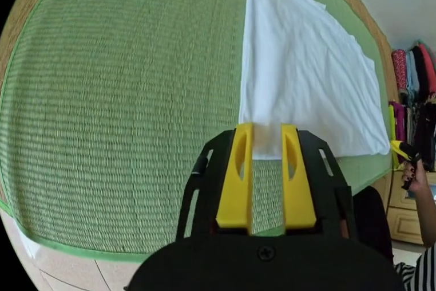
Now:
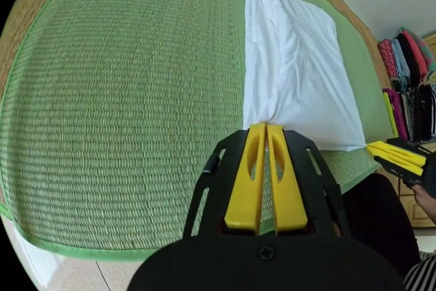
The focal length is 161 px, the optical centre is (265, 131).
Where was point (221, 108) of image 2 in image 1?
[213, 112]
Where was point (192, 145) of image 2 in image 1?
[180, 149]
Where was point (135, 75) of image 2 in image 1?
[129, 73]
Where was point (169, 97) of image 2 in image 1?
[161, 99]
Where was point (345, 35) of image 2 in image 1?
[359, 40]
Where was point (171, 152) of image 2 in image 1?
[159, 155]
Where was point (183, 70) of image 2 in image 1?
[178, 70]
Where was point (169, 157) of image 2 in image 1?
[157, 159]
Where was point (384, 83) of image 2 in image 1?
[392, 94]
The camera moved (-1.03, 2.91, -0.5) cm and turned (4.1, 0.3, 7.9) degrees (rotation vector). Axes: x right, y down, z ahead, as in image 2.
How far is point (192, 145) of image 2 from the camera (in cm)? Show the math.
Same point in image 1: (180, 149)
Lens distortion: too large to triangulate
Depth ~ 16.2 cm
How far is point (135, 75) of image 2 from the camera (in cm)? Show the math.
Same point in image 1: (129, 73)
Lens distortion: too large to triangulate
Depth ~ 13.7 cm
